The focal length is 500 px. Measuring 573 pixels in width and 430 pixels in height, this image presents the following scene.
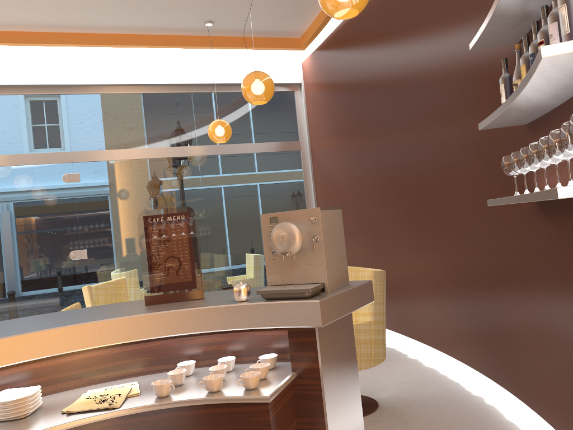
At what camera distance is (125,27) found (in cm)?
604

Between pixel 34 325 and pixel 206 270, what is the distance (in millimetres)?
5017

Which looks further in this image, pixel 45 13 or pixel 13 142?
pixel 13 142

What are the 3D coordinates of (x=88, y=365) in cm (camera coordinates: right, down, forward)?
(-80, 61, 202)

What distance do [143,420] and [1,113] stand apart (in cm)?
581

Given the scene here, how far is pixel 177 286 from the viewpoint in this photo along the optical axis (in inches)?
86.3

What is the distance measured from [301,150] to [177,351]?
5.61 metres

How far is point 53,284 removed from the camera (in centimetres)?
630

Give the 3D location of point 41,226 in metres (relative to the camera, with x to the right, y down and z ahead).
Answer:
(-3.11, 0.15, 6.29)

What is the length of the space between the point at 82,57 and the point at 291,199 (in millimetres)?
3411

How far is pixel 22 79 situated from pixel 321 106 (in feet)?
12.7

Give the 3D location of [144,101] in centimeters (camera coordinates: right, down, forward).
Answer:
(-194, -156, 678)

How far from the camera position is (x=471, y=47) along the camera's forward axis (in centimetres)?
270

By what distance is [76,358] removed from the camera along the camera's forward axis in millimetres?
1998

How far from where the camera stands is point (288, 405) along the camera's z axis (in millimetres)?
1842

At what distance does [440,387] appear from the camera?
3.89 metres

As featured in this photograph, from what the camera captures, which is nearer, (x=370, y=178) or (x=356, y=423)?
(x=356, y=423)

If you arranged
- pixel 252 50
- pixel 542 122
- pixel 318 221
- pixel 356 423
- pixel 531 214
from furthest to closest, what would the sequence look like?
1. pixel 252 50
2. pixel 531 214
3. pixel 542 122
4. pixel 356 423
5. pixel 318 221

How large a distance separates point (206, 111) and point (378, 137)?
9.05 ft

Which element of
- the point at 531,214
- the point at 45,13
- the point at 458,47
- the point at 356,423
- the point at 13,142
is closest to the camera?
the point at 356,423

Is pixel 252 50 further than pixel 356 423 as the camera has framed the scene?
Yes

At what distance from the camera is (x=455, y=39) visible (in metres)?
3.66

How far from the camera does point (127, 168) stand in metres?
6.66
